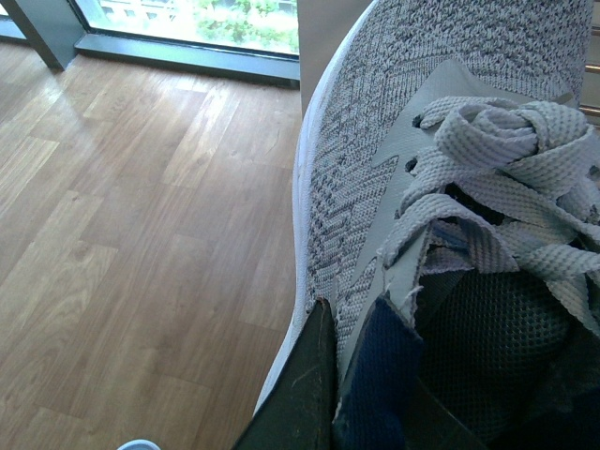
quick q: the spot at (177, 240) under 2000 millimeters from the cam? Yes.
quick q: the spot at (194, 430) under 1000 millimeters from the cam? Yes.
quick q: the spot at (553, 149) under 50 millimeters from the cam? No.
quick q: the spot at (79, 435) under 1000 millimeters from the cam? Yes.
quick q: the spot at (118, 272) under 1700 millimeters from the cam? Yes.
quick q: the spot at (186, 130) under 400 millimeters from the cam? No.
